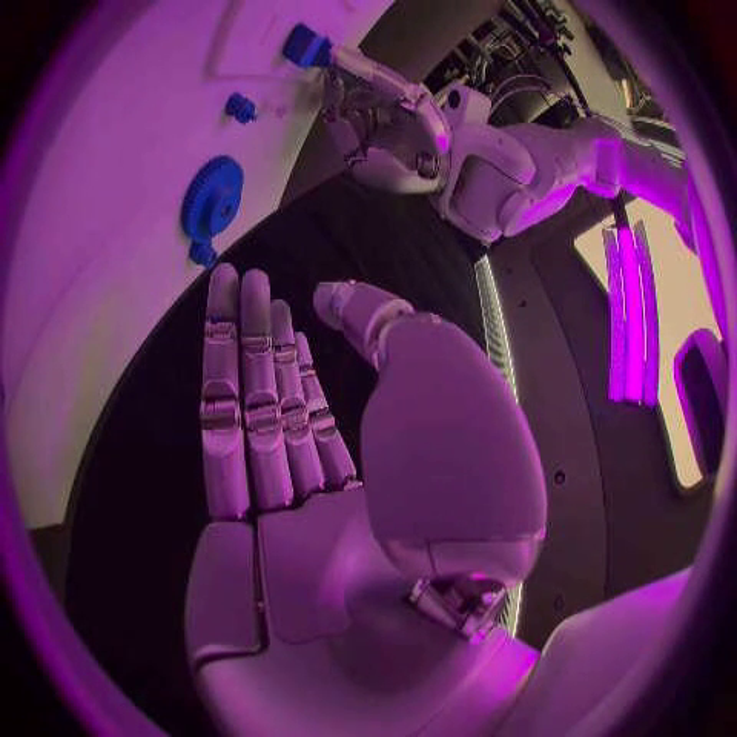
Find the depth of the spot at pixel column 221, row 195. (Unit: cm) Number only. 11.7
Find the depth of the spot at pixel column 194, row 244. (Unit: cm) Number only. 14.1
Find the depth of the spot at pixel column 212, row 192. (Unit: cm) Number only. 11.0
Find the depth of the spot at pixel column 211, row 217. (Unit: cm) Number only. 11.9
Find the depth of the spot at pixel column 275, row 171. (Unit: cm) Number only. 19.4
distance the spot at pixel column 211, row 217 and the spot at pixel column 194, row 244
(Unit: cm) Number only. 4.3
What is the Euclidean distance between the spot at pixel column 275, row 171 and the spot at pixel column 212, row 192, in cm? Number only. 11.9
